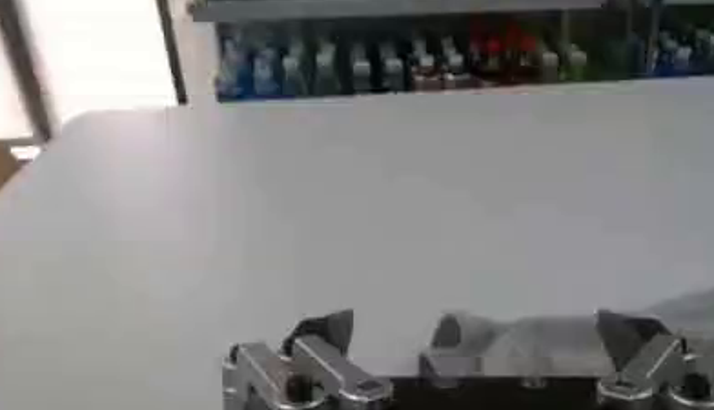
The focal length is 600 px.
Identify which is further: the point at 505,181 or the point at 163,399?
the point at 505,181

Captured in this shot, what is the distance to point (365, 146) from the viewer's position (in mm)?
478

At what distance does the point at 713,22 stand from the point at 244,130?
140.7cm

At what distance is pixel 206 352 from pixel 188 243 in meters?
0.10

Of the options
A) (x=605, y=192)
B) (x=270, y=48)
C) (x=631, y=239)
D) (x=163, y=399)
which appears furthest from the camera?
(x=270, y=48)

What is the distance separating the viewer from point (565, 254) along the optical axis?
13.47 inches

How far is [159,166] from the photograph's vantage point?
471 millimetres

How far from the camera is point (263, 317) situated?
1.038 ft

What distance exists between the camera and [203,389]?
280 mm

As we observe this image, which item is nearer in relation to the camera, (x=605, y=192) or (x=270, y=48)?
(x=605, y=192)

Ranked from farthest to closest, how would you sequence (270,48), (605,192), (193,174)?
(270,48) → (193,174) → (605,192)

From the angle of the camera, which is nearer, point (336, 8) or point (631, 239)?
point (631, 239)

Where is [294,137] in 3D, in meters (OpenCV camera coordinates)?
(-0.050, -0.056, 0.502)

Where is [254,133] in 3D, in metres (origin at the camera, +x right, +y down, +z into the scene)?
(-0.083, -0.059, 0.510)

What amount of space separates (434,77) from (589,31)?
40.3 centimetres

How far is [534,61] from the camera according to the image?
4.304 feet

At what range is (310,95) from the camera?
53.61 inches

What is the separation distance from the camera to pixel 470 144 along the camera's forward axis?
47.1 centimetres

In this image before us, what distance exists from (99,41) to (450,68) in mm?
1166

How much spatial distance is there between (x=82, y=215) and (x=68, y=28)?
171.9 centimetres

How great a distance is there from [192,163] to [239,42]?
43.69 inches

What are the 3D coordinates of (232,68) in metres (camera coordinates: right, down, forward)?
(-0.275, -0.308, 1.386)

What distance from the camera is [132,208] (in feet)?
1.38
